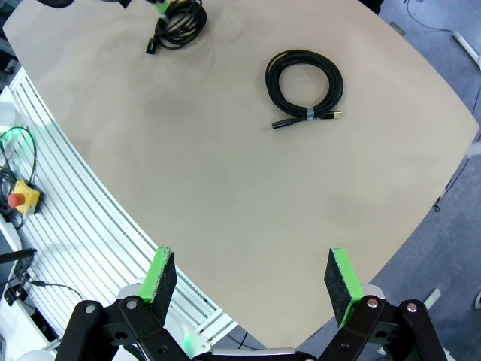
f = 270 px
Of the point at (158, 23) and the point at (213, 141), the point at (213, 141) is lower.
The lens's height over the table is 43.0 centimetres.
